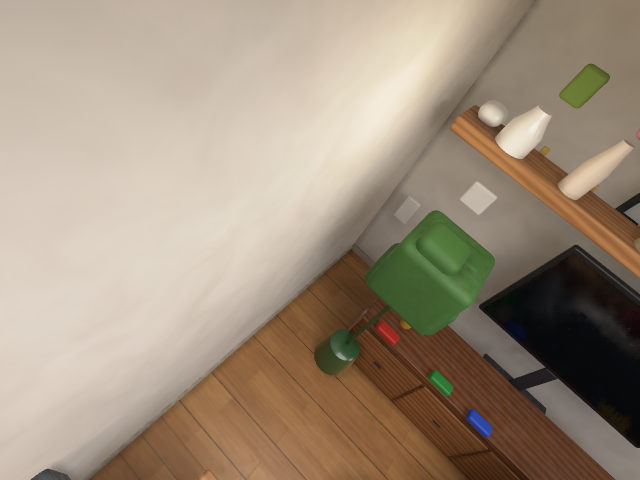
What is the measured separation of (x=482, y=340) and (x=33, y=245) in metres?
3.527

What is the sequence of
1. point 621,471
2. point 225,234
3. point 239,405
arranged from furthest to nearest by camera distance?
1. point 621,471
2. point 239,405
3. point 225,234

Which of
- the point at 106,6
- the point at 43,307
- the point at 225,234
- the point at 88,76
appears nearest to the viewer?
the point at 106,6

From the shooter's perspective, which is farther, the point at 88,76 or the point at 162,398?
the point at 162,398

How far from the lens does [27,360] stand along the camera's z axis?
0.735 m

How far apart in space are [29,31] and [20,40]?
0.013 m

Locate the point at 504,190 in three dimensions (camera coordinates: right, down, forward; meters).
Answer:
(1.344, -0.361, 2.522)

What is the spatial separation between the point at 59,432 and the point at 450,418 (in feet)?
7.752

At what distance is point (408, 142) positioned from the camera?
2102mm

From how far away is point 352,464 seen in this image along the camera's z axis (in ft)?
8.365

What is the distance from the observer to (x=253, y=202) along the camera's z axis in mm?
1029

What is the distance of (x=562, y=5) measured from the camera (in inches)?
74.07

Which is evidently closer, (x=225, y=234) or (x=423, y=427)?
(x=225, y=234)

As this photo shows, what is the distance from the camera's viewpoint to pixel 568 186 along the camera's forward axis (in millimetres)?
1653

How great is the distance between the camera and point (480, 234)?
279.7 cm

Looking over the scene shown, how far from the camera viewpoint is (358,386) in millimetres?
2912

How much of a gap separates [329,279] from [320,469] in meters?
1.588

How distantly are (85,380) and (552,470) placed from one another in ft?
9.684

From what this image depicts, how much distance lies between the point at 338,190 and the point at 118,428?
5.312ft

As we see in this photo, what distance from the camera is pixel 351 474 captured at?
2509 mm

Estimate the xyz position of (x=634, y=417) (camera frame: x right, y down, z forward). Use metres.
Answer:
(2.016, 1.138, 2.219)

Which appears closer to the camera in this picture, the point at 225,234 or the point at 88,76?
the point at 88,76

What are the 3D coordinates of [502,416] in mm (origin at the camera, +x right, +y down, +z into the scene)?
(1332, 1288, 2525)
